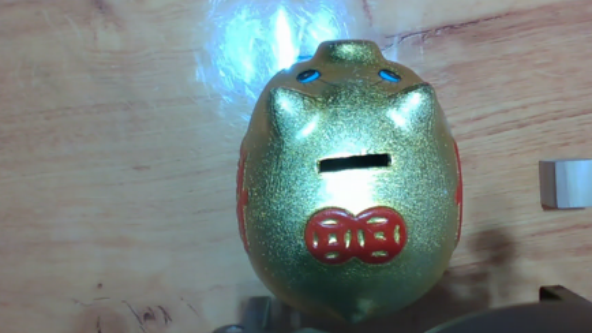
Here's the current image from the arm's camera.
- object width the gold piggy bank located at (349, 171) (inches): 4.8
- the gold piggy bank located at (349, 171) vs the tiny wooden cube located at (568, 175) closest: gold piggy bank
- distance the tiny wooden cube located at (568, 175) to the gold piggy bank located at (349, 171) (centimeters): 17.1
